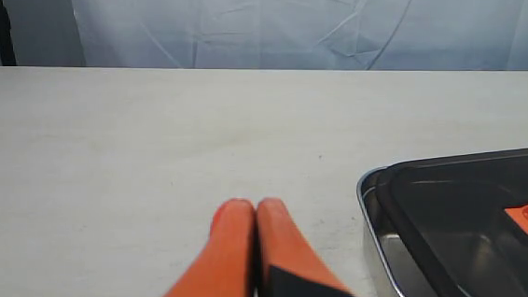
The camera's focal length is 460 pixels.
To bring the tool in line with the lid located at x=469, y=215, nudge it right.
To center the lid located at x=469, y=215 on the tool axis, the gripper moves 18.2cm to the right and 14.4cm down.
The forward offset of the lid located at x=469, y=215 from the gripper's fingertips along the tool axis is 23.2cm.
